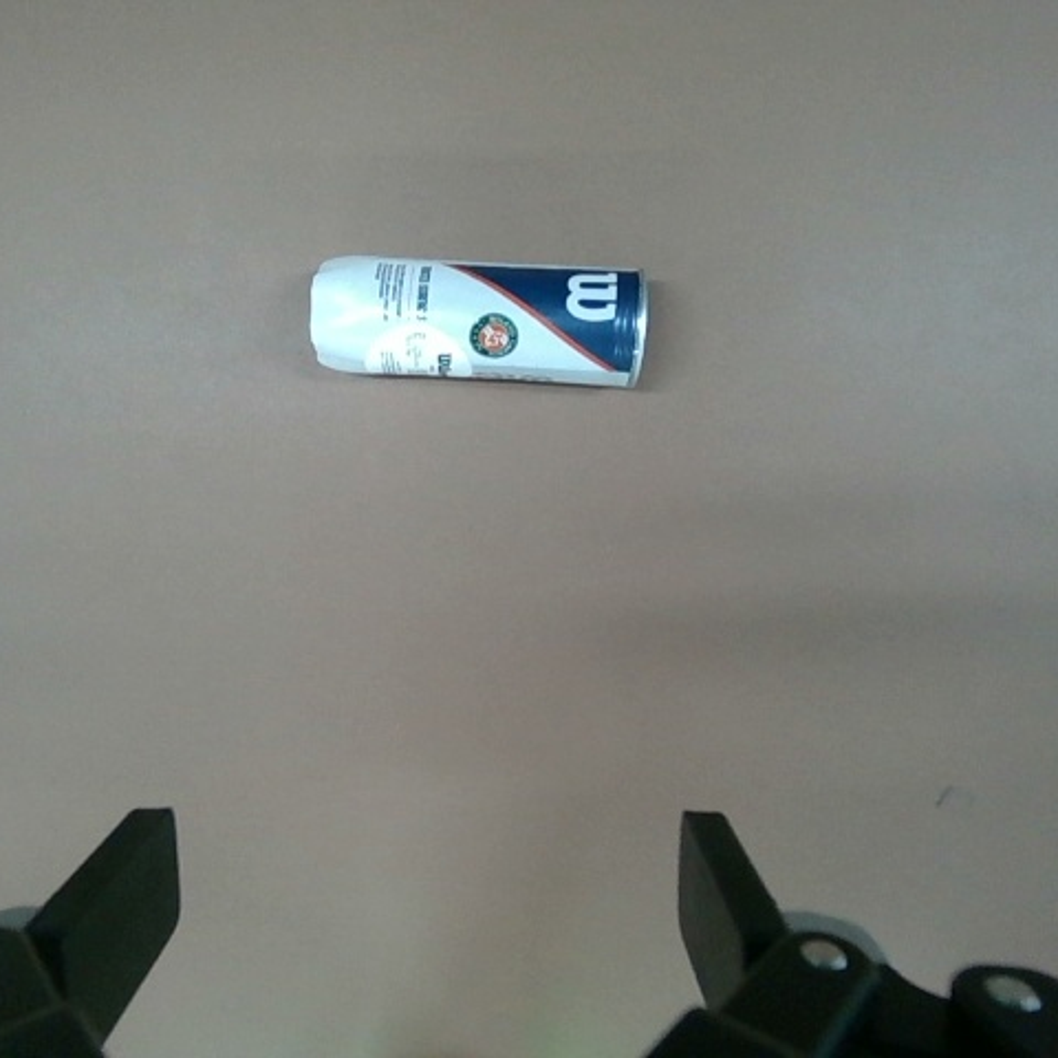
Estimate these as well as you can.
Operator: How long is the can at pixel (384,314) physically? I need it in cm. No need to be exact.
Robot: roughly 21 cm
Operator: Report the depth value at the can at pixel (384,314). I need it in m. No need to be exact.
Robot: roughly 0.53 m
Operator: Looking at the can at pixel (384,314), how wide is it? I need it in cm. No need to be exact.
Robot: roughly 7 cm
